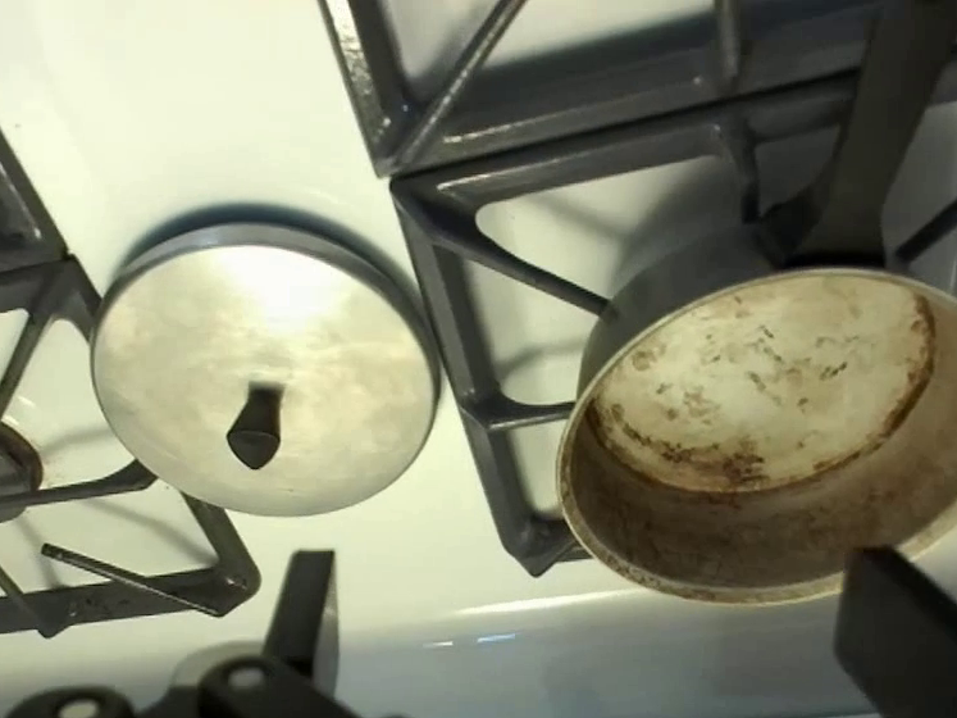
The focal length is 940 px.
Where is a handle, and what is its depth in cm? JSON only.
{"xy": [255, 430], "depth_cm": 39.0}
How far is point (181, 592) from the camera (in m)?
0.535
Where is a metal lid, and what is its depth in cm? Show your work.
Location: (267, 378)
Opposite edges: (100, 319), (431, 421)
Apparent size = √((431 − 100)² + (421 − 319)²) = 346 px
Physical size ≈ 15.0 cm
Distance = focal length × physical size / apparent size = 940 × 15.0 / 346 = 40.8 cm
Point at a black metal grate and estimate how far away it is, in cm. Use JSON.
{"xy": [728, 83], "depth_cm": 33.1}
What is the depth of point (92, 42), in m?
0.350
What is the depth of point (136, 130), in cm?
37.1
